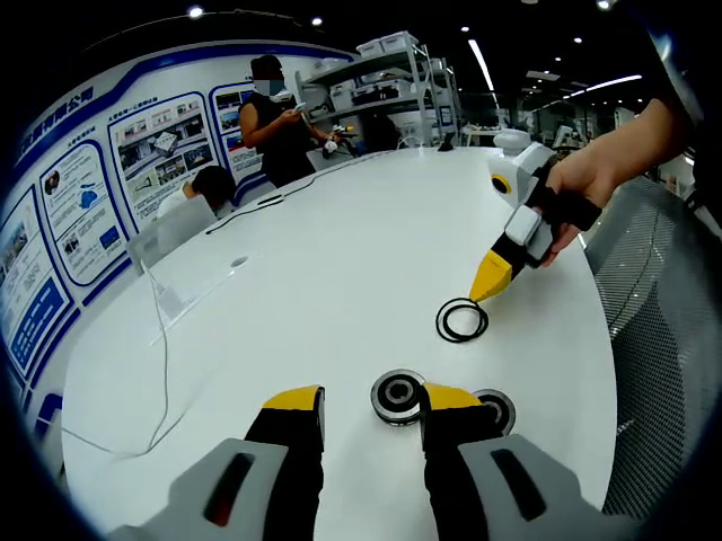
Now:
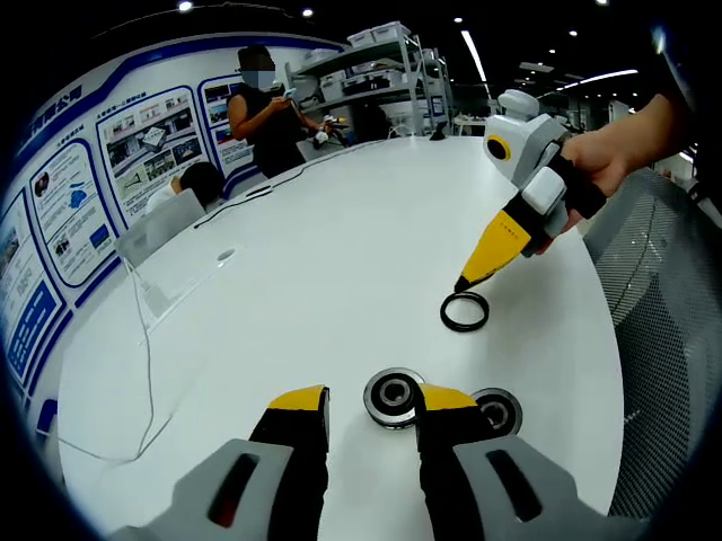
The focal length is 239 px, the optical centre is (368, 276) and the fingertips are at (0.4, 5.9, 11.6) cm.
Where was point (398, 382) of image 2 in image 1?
[402, 383]
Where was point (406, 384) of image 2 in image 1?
[410, 385]
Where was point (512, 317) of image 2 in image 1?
[511, 326]
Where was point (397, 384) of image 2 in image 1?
[401, 385]
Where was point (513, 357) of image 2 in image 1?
[511, 364]
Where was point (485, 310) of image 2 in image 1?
[484, 320]
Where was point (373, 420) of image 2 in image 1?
[379, 417]
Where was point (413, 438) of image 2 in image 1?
[418, 437]
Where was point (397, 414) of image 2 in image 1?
[402, 411]
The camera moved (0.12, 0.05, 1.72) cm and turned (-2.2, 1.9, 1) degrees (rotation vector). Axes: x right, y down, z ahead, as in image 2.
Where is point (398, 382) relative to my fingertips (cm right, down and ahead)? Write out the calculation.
In image 1: (402, 383)
Lens distortion: small
Corrected for the turn = (402, 383) rotated by (2.2, -1.9, -1) degrees = (395, 371)
Parallax in y = 371 − 382 = -11 px
Pixels from centre = 371 − 276 = 95 px
Depth = (focal length × move down − pixels from centre × move ahead) ÷ parallax = (239 × 0.05 − 95 × 1.72) ÷ (-11) = (11.95 − 163.4) ÷ (-11) = -151.45 ÷ (-11) = 13.8 cm
Right of the camera ≈ 1.9 cm
Down from the camera ≈ 6.6 cm
From the fingertips = (right, down, depth) − fingertips = (1.9, 6.6, 13.8) − (0.4, 5.9, 11.6) = (1.5, 0.7, 2.2) cm
Between the fingers? no
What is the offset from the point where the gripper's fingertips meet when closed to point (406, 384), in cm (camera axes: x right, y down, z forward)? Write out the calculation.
In image 1: (410, 385)
Lens distortion: small
Corrected for the turn = (410, 385) rotated by (2.2, -1.9, -1) degrees = (403, 373)
Parallax in y = 373 − 384 = -11 px
Pixels from centre = 373 − 276 = 97 px
Depth = (focal length × move down − pixels from centre × move ahead) ÷ parallax = (239 × 0.05 − 97 × 1.72) ÷ (-11) = (11.95 − 166.84) ÷ (-11) = -154.89 ÷ (-11) = 14.1 cm
Right of the camera ≈ 2.5 cm
Down from the camera ≈ 7.0 cm
From the fingertips = (right, down, depth) − fingertips = (2.5, 7.0, 14.1) − (0.4, 5.9, 11.6) = (2.1, 1.1, 2.5) cm
Between the fingers? no
